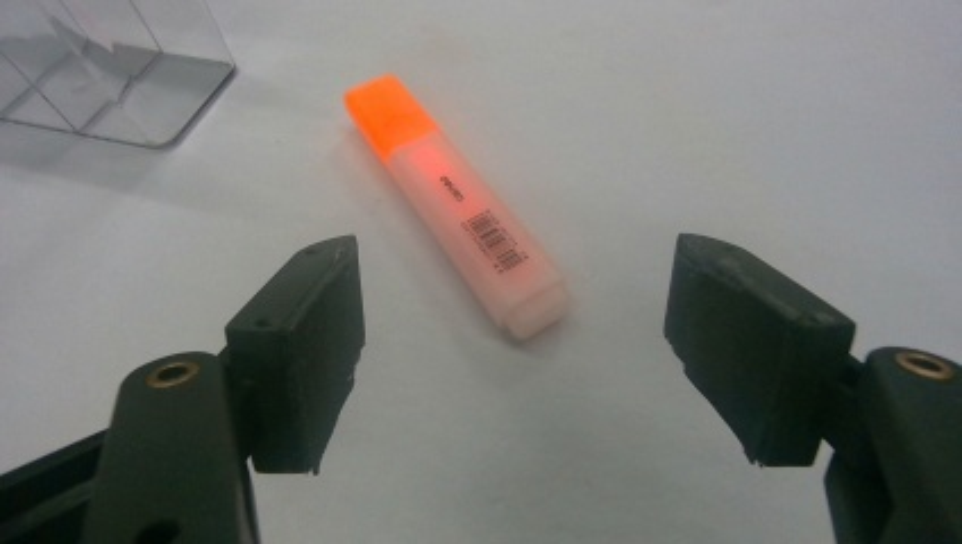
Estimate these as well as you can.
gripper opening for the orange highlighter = 2 centimeters.
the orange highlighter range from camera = 16 centimeters.
